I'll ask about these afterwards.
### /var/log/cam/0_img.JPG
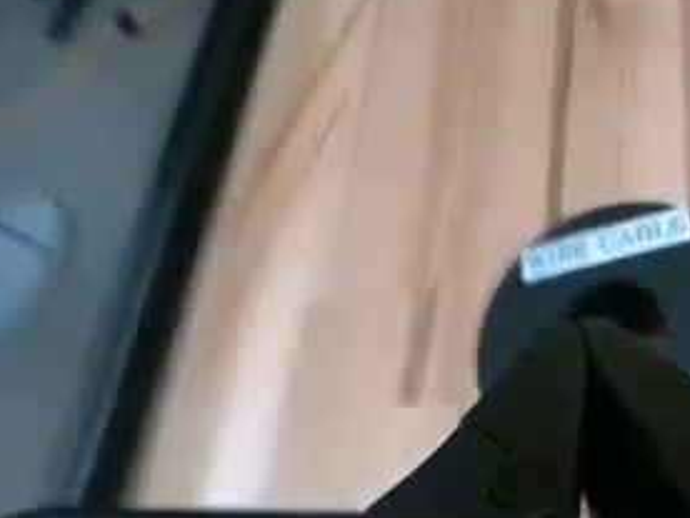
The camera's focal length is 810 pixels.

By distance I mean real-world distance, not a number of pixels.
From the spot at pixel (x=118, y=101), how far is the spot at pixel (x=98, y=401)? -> 199.6 centimeters.
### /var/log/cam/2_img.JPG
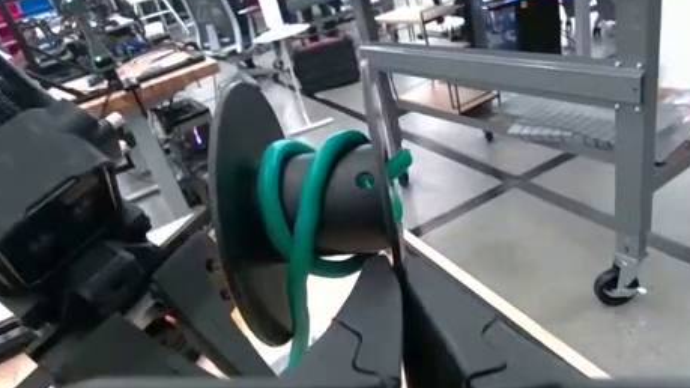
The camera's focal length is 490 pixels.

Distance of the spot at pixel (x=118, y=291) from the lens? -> 18.9 centimeters.
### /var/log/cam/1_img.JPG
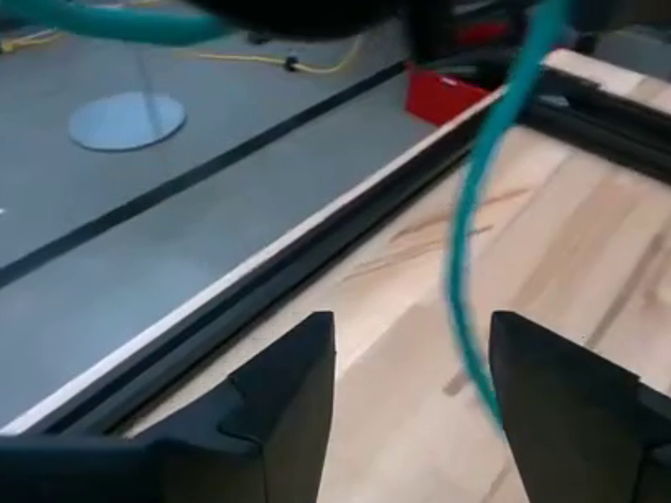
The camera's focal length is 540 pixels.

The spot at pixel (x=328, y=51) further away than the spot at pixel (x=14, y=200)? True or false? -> True.
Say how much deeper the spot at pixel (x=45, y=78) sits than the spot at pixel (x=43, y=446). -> 220.0 centimeters.
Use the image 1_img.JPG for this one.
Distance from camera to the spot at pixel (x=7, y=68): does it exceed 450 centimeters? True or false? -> False.
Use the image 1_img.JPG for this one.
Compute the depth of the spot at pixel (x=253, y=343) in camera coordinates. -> 28.6 centimeters.
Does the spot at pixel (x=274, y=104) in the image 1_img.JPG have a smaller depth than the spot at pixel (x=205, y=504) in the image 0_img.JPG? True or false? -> False.
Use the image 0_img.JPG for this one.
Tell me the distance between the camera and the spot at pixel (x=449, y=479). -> 6.4 centimeters.
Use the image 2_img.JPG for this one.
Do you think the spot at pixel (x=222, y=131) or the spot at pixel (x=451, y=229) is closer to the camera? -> The spot at pixel (x=222, y=131).
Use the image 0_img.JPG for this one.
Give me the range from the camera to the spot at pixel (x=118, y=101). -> 217.6 centimeters.
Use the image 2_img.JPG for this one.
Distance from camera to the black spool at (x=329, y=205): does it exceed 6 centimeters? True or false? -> True.
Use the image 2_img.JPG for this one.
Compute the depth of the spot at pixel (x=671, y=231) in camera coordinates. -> 168.7 centimeters.
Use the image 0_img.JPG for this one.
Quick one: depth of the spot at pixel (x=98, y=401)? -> 29.3 centimeters.
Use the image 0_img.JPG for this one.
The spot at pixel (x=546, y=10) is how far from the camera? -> 28.3 centimeters.
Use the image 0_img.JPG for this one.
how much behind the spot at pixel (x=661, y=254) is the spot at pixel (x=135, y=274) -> 13.9 centimeters.
